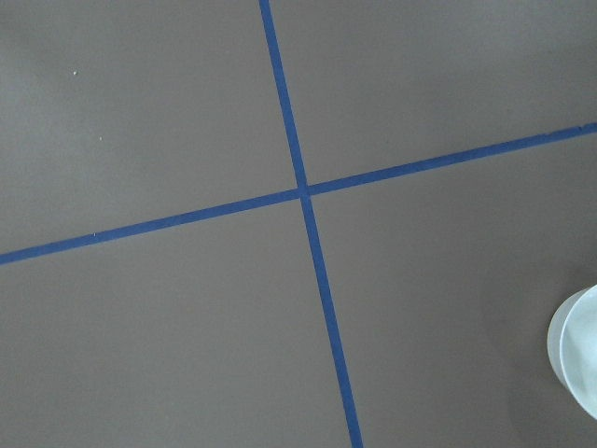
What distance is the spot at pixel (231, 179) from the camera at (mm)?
Roughly 415 mm.
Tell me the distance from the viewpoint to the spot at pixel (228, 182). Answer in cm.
Maybe 42 cm.
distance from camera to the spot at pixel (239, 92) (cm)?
42 cm.
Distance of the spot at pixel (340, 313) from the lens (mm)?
Roughly 396 mm from the viewpoint.
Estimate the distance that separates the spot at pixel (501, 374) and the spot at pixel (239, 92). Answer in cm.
I'd say 36 cm.
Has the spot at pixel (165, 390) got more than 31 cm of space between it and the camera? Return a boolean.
true
